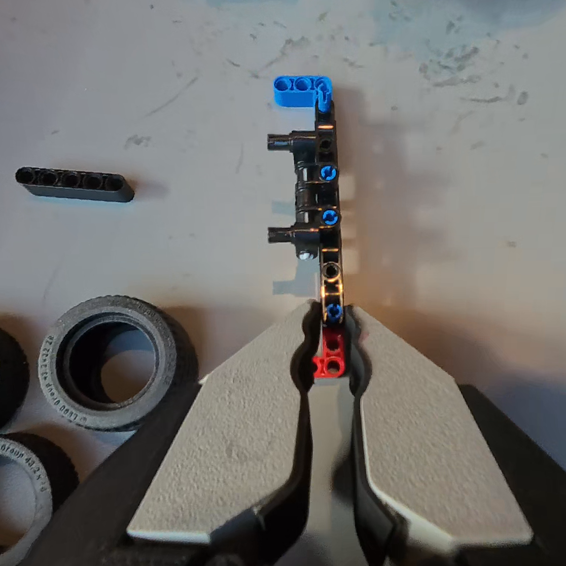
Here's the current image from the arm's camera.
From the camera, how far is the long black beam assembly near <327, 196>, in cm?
14.7 centimetres
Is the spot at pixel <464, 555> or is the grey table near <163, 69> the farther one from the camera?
the grey table near <163, 69>
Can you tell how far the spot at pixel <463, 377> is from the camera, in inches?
5.6 inches
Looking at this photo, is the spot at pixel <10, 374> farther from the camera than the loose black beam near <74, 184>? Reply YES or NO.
NO
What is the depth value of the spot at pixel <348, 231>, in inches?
6.4 inches
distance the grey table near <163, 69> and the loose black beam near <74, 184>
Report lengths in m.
0.061 metres
